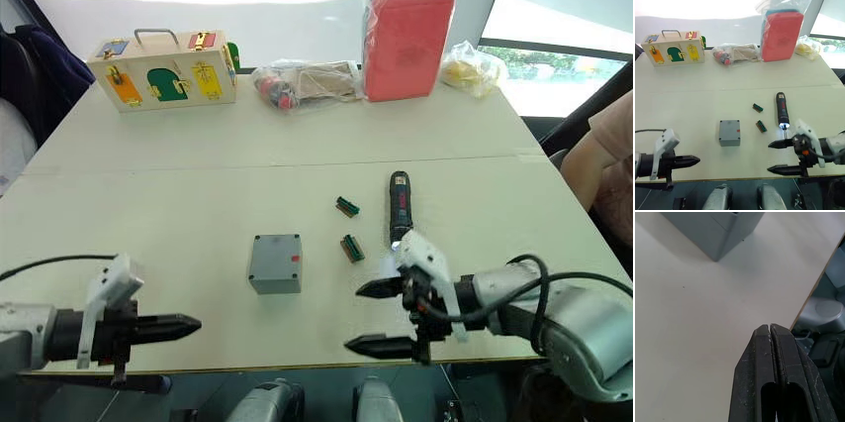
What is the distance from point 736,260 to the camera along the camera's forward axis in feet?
0.613

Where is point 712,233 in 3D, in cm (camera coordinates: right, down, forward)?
(-2.4, -7.4, 15.3)

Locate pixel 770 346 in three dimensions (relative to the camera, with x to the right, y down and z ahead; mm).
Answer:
(13, 12, 73)

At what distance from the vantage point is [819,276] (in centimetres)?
23.3

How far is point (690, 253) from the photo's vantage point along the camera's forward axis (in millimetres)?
170

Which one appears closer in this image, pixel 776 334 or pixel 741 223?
pixel 776 334

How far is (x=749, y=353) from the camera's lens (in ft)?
0.239

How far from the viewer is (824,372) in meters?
0.263

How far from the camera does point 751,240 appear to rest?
0.204 metres

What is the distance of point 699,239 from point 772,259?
0.089 m

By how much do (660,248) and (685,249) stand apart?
0.022m

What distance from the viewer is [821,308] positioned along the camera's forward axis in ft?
1.274

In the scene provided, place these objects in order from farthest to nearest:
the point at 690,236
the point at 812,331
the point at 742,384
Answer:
the point at 812,331 → the point at 690,236 → the point at 742,384

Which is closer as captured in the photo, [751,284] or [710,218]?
[710,218]

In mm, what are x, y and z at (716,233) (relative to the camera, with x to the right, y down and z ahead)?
(-20, -73, 152)

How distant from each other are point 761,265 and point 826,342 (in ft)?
0.690

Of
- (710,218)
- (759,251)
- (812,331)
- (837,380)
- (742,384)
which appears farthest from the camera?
(812,331)

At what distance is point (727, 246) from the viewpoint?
0.171 meters

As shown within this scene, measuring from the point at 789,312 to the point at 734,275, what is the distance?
0.242 ft

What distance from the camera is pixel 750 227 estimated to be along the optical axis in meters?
0.186

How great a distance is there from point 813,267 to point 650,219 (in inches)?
7.87

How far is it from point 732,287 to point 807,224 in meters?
0.184
